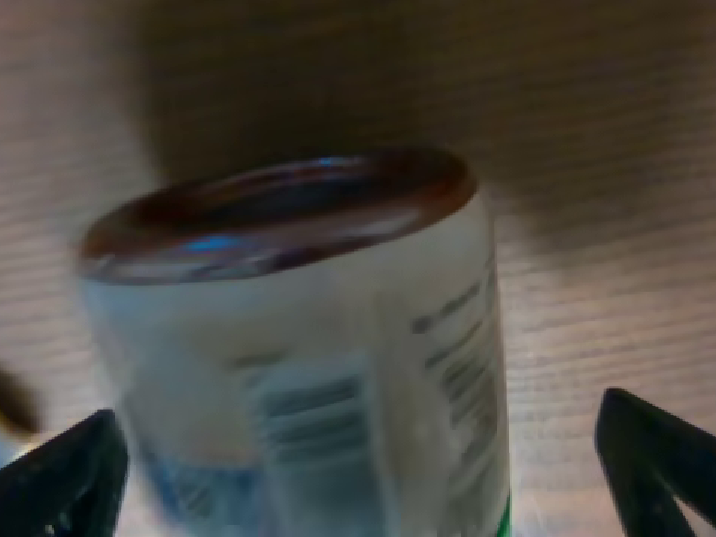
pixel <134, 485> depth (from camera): 14.4 cm.
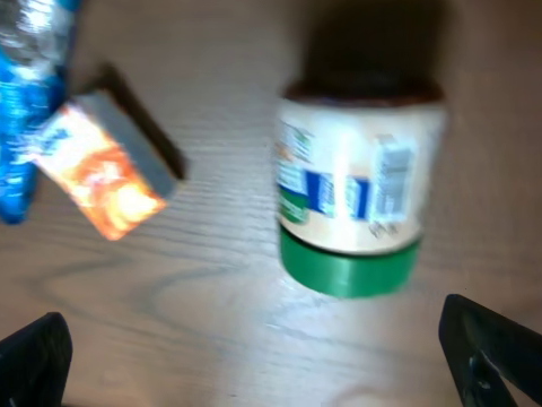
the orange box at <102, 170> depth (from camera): 19.2 cm.
